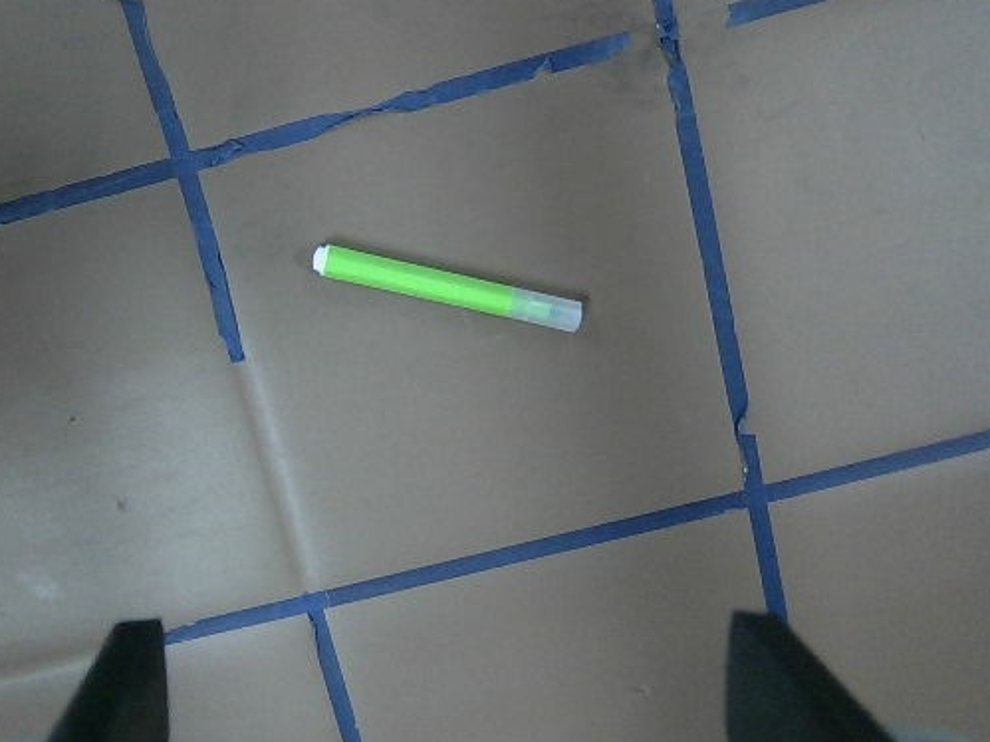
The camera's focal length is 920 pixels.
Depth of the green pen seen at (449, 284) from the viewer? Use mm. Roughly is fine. Roughly 444 millimeters.
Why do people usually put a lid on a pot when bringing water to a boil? To trap heat so it boils faster
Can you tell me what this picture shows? A bright green marker with a pale see-through cap lies on a brownish surface marked with blue lines.
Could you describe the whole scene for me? A single bright green marker rests on a dull brownish surface, inside a section of a rough grid of blue tape. Some of the tape is wrinkled or missing in places, and a pale crease runs along part of the surface. Two dark, blurry gripper fingers poke in at the bottom of the view.
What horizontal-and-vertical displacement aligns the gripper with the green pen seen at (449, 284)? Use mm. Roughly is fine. Right by 24 millimeters; up by 41 millimeters.
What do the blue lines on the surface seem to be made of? Adhesive tape
